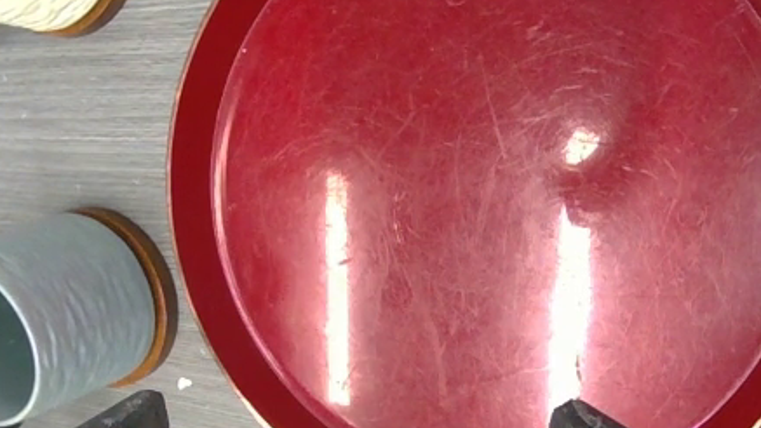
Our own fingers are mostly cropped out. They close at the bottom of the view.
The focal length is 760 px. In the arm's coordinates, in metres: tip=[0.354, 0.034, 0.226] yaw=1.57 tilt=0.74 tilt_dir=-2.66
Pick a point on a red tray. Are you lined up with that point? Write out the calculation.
Red tray: at (512, 145)
Spot straight below the gripper: (548, 257)
Offset right in the image ≈ -0.018 m
Offset up in the image ≈ 0.049 m
Image right, in the arm's axes = (cos(yaw), sin(yaw)) = (cos(1.57), sin(1.57)) = (0.001, 1.000)
Image up, in the arm's axes = (-sin(yaw), cos(yaw)) = (-1.000, 0.001)
Move = offset right * image right + offset up * image up = -0.018 * (0.001, 1.000) + 0.049 * (-1.000, 0.001) = (-0.049, -0.018) m
New position = tip + move = (0.354, 0.034) + (-0.049, -0.018) = (0.305, 0.016) m
Distance to move = sqrt((-0.049)^2 + (-0.018)^2) = 0.052 m
Lined up (within 0.02 m)? 0.052 >= 0.02, so no
